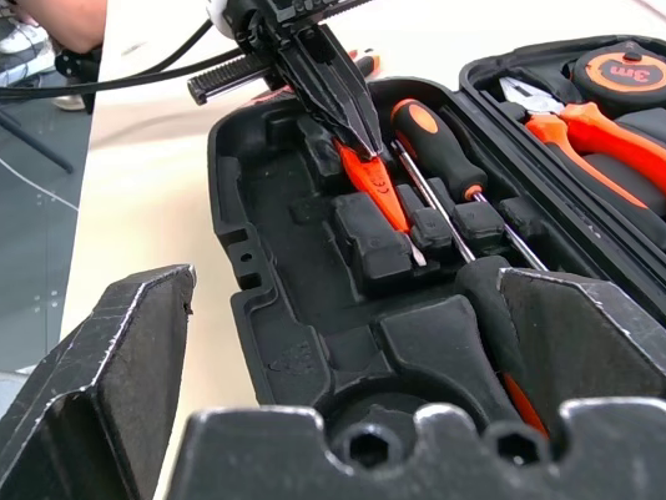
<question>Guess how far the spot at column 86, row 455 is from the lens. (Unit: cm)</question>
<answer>5.9 cm</answer>
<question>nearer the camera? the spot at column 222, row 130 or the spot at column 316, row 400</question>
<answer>the spot at column 316, row 400</answer>
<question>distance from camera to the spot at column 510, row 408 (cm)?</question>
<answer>15.4 cm</answer>
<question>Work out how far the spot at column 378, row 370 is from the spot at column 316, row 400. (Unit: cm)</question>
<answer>2.6 cm</answer>
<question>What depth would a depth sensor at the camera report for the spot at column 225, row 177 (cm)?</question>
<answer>24.1 cm</answer>
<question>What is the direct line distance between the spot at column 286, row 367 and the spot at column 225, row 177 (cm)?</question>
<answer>11.2 cm</answer>
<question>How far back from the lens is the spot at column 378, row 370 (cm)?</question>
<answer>17.1 cm</answer>
